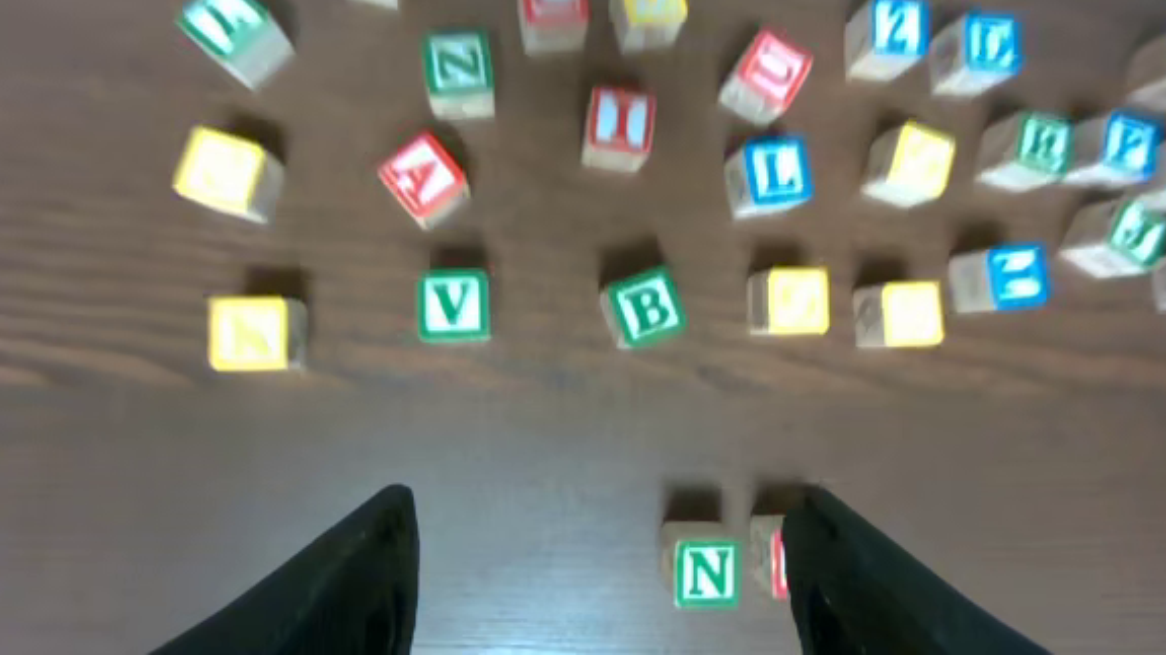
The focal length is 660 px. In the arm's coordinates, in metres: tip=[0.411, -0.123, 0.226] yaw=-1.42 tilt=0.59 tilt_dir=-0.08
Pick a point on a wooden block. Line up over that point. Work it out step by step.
Wooden block: pixel (256, 323)
Going straight down, the gripper lands at: (519, 414)
Gap right in the picture ~ -0.114 m
Gap up in the picture ~ 0.040 m
Picture right, in the arm's axes = (cos(yaw), sin(yaw)) = (cos(-1.42), sin(-1.42)) = (0.150, -0.989)
Picture up, in the arm's axes = (-sin(yaw), cos(yaw)) = (0.989, 0.150)
Move = gap right * picture right + gap up * picture up = -0.114 * (0.150, -0.989) + 0.040 * (0.989, 0.150) = (0.022, 0.119) m
Goal = tip + move = (0.411, -0.123) + (0.022, 0.119) = (0.433, -0.004) m
Distance to move = sqrt(0.022**2 + 0.119**2) = 0.121 m
Lined up already (within 0.02 m)? 0.121 >= 0.02, so no
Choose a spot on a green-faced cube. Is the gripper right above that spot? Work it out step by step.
Green-faced cube: pixel (224, 19)
Going straight down, the gripper lands at: (519, 414)
Gap right in the picture ~ -0.136 m
Gap up in the picture ~ 0.174 m
Picture right, in the arm's axes = (cos(yaw), sin(yaw)) = (cos(-1.42), sin(-1.42)) = (0.150, -0.989)
Picture up, in the arm's axes = (-sin(yaw), cos(yaw)) = (0.989, 0.150)
Move = gap right * picture right + gap up * picture up = -0.136 * (0.150, -0.989) + 0.174 * (0.989, 0.150) = (0.152, 0.161) m
Goal = tip + move = (0.411, -0.123) + (0.152, 0.161) = (0.563, 0.038) m
Distance to move = sqrt(0.152**2 + 0.161**2) = 0.221 m
Lined up (within 0.02 m)? 0.221 >= 0.02, so no
